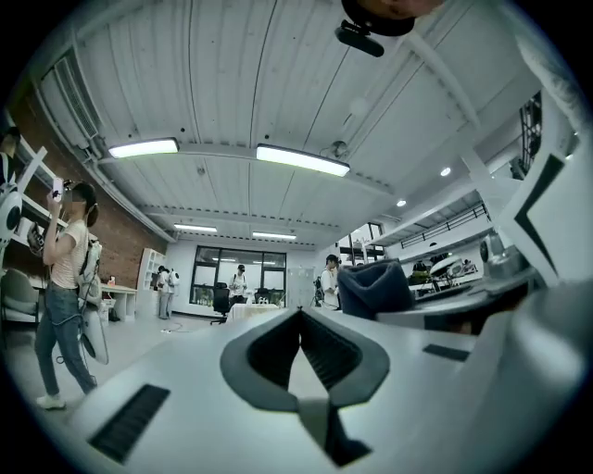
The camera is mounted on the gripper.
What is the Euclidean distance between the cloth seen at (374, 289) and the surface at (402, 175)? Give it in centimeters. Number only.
296.9
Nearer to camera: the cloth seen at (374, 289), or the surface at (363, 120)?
cloth seen at (374, 289)
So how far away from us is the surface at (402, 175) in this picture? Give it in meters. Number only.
2.081
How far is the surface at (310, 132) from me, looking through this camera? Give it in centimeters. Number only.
153.1
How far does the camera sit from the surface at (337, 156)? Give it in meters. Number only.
1.856
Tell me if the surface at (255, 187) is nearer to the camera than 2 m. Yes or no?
no
